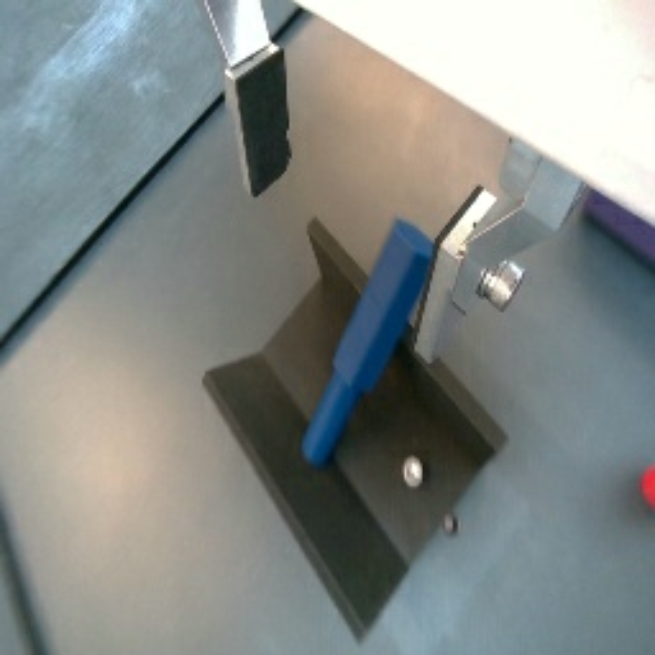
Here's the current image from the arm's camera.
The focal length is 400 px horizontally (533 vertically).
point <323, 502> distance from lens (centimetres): 19
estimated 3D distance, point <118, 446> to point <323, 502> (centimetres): 14
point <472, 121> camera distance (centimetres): 26
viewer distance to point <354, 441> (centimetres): 21
